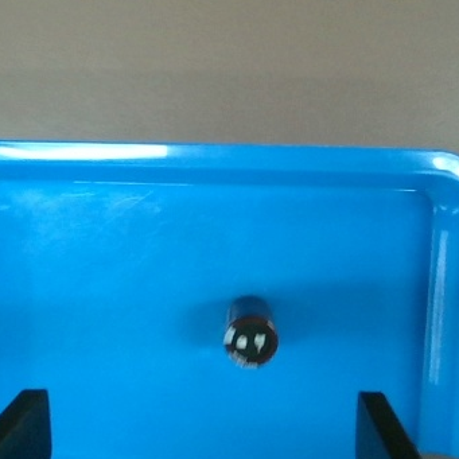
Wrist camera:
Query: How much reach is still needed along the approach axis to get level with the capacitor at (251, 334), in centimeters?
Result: 12 cm forward.
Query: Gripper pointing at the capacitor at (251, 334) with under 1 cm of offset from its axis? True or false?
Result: false
